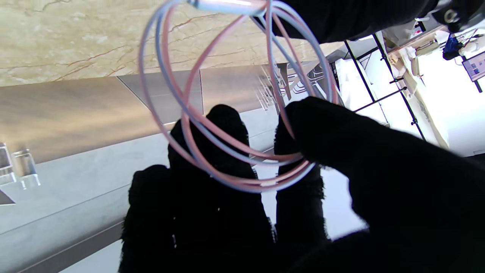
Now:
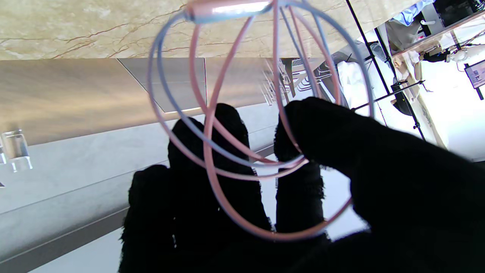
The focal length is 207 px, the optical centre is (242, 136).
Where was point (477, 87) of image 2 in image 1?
[475, 80]
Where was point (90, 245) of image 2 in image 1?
[97, 254]
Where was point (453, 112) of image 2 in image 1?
[452, 106]
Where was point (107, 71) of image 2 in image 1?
[106, 88]
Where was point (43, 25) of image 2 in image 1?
[45, 54]
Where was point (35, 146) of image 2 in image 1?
[42, 164]
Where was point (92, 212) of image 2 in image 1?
[98, 223]
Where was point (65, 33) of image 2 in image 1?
[66, 58]
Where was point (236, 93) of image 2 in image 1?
[232, 100]
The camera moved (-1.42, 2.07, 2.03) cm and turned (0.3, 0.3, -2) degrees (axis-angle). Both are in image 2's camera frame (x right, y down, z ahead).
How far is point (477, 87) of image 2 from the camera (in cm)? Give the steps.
Same point in image 1: (475, 80)
Lens distortion: too large to triangulate
Depth by eye ≈ 229.2 cm
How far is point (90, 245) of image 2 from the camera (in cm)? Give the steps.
Same point in image 1: (97, 254)
Lens distortion: small
With the camera's turn undone = (97, 254) rotated by (-0.3, -0.3, 2) degrees = (91, 251)
Disparity in y = 251 - 245 = 6 px, too small to triangulate
Depth by eye ≈ 32.9 cm
